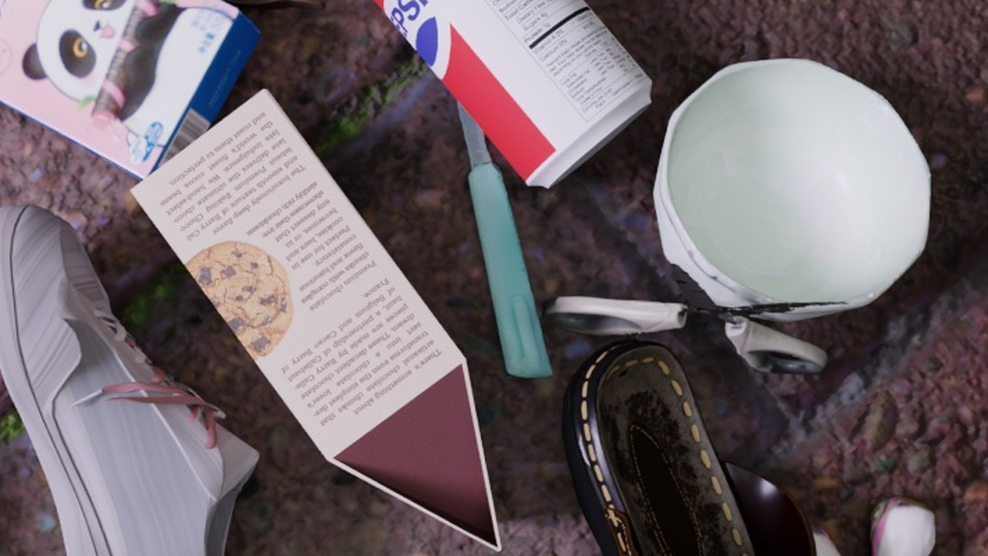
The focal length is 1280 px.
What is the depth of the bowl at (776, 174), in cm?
56.1
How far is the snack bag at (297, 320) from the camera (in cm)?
56.1
